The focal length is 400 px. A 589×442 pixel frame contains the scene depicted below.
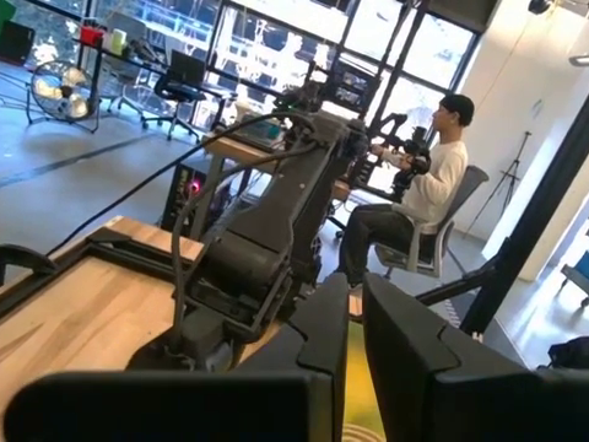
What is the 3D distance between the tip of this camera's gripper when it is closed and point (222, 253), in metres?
0.25

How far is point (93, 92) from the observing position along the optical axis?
425.7cm

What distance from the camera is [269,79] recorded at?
4.32 m

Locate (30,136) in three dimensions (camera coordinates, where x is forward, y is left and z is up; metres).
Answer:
(3.501, 2.236, 0.712)

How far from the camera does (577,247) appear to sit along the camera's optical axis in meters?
4.37

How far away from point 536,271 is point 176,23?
4.81 m

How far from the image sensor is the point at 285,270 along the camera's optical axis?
36.7 centimetres

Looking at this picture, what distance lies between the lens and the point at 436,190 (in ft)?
6.98

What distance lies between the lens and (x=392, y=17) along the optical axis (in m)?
4.21

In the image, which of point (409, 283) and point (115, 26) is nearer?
point (409, 283)

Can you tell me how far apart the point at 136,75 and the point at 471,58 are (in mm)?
3682

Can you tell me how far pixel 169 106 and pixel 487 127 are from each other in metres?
3.64

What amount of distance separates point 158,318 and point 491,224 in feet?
15.43

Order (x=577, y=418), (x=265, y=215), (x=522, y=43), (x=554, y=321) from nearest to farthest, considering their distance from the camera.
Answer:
(x=577, y=418) → (x=265, y=215) → (x=554, y=321) → (x=522, y=43)

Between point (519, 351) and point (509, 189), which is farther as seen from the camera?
point (509, 189)

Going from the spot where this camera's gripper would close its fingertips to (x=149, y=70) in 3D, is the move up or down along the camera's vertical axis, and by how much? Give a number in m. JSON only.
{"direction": "up", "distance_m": 1.589}

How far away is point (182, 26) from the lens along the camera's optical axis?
4293mm

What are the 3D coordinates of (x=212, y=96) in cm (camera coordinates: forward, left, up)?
(446.5, 89.3, 137.4)

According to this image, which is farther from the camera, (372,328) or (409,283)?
(409,283)

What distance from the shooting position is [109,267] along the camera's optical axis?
2.425ft

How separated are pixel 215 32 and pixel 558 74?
12.229ft

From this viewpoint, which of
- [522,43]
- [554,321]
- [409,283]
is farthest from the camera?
[522,43]

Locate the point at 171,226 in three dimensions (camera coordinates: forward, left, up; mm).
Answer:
(2615, 789, -37)

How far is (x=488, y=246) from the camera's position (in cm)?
450.2

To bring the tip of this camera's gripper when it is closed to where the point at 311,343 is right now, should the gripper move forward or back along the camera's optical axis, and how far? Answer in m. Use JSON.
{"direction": "back", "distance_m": 0.042}

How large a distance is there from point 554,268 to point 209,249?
524.4 centimetres

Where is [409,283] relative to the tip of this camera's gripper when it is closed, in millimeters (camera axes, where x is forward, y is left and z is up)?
(2804, -841, -443)
